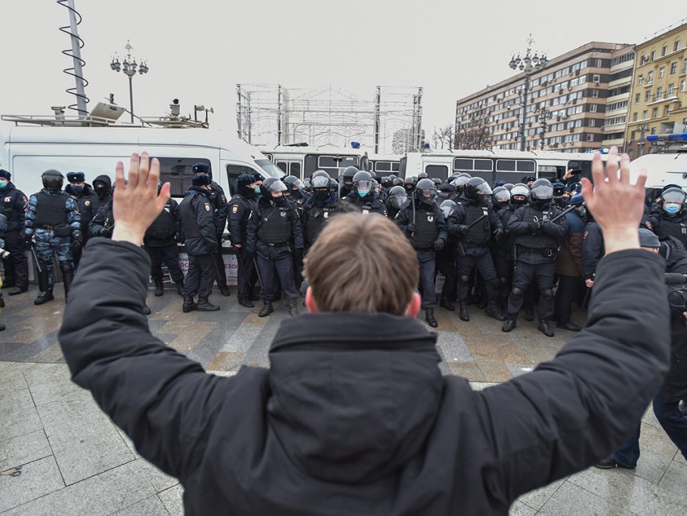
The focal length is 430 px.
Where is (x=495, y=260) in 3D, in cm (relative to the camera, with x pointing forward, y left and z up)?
(674, -242, -4)

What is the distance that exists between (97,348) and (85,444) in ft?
9.71

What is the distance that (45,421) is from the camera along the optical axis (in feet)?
12.1

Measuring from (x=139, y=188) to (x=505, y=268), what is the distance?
6175 millimetres

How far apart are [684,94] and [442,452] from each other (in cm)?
6190

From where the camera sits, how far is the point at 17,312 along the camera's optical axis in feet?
21.7

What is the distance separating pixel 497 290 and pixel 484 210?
1346 mm

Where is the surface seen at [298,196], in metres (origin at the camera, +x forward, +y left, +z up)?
(9.06, 0.94, 1.31)

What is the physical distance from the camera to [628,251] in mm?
1128

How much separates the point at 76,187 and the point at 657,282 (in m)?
8.44

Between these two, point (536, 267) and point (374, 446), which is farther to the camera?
point (536, 267)

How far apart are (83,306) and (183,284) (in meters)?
6.73

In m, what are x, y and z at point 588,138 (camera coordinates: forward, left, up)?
(68.44, -39.76, 19.44)

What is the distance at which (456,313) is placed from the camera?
6.89 meters

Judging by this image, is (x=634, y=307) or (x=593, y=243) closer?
(x=634, y=307)

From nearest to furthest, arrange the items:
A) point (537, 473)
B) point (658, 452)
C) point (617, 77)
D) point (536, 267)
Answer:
point (537, 473) < point (658, 452) < point (536, 267) < point (617, 77)

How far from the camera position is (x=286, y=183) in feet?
28.6

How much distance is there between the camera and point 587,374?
999mm

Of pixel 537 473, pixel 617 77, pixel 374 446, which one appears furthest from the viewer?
pixel 617 77

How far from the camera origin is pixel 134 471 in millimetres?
3068

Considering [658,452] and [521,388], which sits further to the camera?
[658,452]

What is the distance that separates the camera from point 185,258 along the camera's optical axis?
25.2 feet

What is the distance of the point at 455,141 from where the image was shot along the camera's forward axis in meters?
54.1
